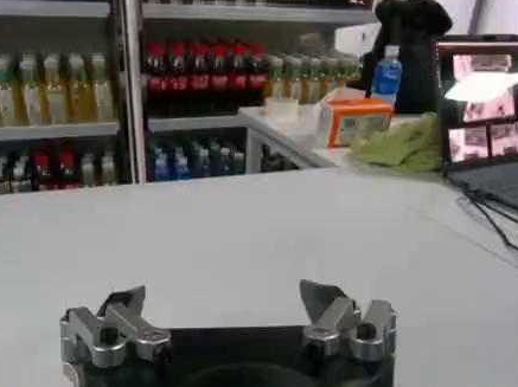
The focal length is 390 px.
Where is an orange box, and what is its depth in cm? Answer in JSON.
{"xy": [351, 117], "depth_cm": 84.7}
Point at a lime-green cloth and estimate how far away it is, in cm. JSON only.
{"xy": [404, 148], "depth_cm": 73.4}
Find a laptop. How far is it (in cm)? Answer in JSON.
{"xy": [507, 161], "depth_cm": 73.9}
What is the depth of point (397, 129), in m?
0.761
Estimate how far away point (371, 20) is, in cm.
144.9
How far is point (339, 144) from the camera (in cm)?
87.2
